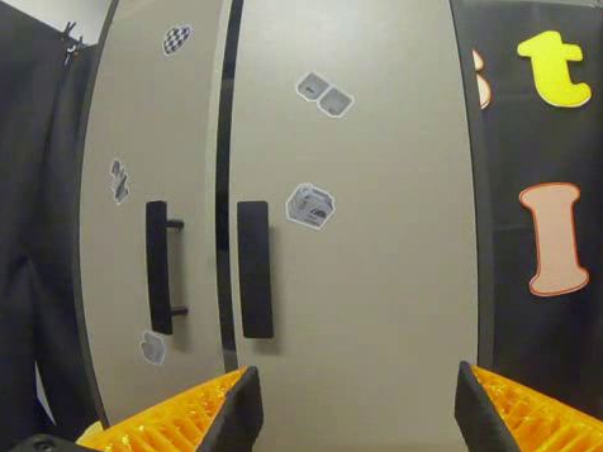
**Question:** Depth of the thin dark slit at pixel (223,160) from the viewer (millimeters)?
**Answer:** approx. 440mm

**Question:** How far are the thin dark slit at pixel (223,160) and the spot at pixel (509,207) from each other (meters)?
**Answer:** approx. 0.754m

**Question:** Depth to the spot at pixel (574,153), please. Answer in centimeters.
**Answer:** approx. 85.6cm

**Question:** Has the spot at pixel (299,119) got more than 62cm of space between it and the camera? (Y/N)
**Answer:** N

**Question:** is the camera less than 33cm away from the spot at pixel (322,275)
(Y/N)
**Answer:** N

